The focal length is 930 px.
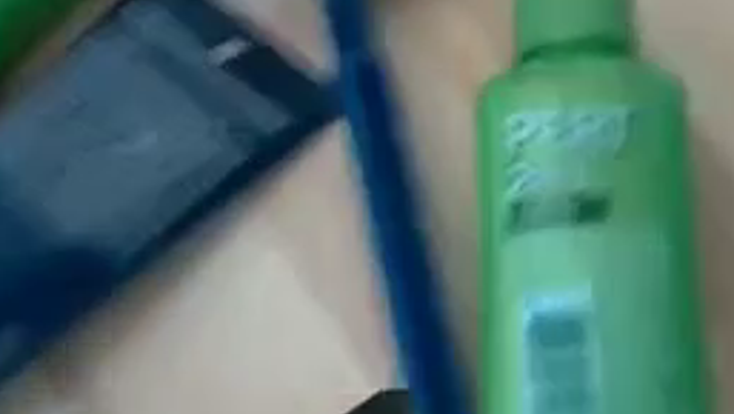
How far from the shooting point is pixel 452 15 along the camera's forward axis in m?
0.18

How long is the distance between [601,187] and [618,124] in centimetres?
1.1

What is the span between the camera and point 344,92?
17.7cm

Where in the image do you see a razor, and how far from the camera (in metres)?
[367, 152], 0.172 metres

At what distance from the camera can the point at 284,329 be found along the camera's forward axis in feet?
0.55

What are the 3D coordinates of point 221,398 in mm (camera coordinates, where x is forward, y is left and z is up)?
(166, 25, -33)

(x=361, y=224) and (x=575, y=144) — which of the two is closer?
(x=575, y=144)

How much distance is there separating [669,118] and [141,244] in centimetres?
8.9

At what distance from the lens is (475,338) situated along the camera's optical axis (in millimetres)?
164

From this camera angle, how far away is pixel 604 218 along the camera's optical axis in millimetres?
138

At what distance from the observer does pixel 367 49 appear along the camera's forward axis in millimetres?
178

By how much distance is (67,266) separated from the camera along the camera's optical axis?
16.1cm

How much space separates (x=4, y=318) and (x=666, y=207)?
0.11 m

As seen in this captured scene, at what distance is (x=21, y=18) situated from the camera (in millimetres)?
181

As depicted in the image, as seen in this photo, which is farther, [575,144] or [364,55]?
[364,55]

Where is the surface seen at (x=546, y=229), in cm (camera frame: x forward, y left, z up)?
(14.0, -2.8, -0.3)
